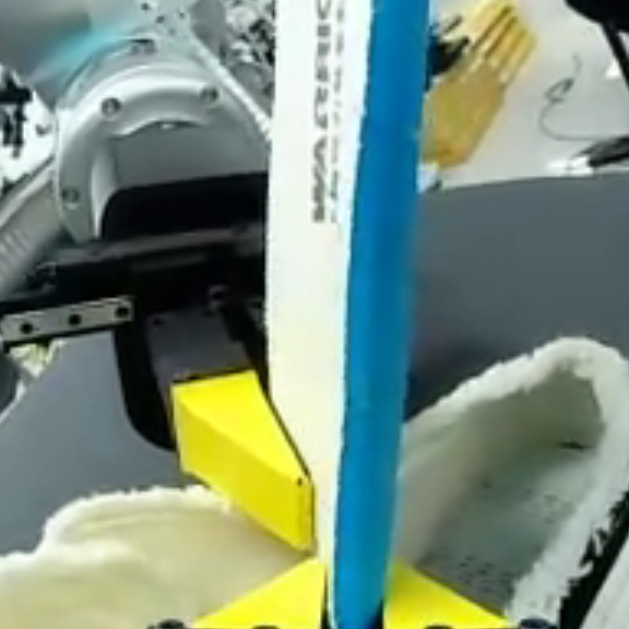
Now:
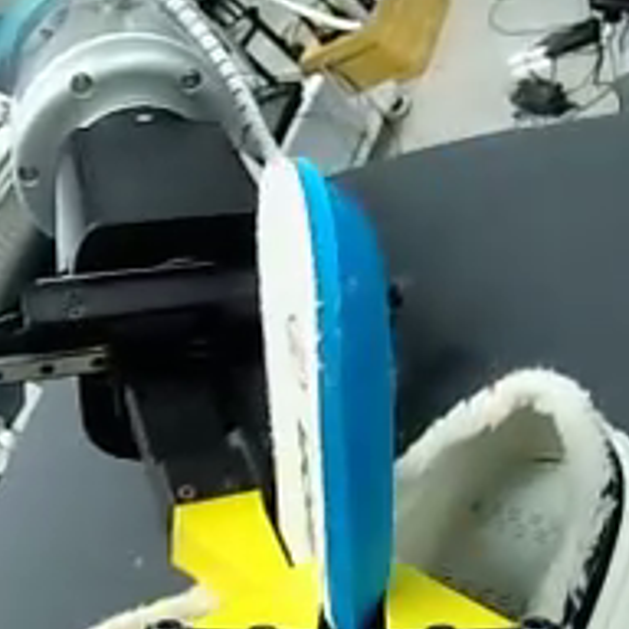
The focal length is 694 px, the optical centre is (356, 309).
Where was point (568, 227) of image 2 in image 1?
[600, 258]
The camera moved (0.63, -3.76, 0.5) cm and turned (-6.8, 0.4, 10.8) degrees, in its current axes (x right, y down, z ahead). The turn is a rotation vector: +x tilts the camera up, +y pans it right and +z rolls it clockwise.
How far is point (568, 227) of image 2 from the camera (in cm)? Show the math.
Same point in image 1: (600, 258)
Lens distortion: too large to triangulate
Depth ~ 25.1 cm
